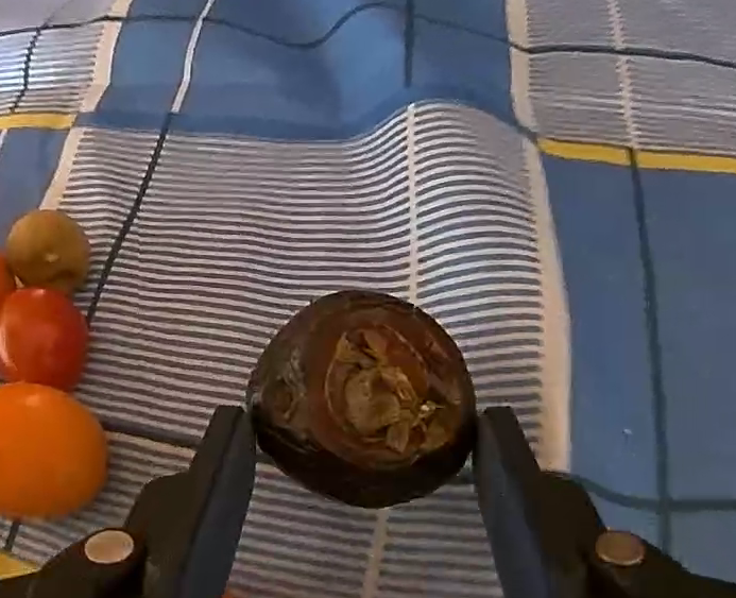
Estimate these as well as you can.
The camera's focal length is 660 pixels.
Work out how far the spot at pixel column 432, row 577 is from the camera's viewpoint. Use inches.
About 5.2 in.
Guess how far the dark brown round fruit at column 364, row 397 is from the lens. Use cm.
Depth: 11.5 cm.
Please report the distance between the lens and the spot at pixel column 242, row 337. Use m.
It's roughly 0.174 m from the lens.
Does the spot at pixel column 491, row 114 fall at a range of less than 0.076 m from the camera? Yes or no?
no
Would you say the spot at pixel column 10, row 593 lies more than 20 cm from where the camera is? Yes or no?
no
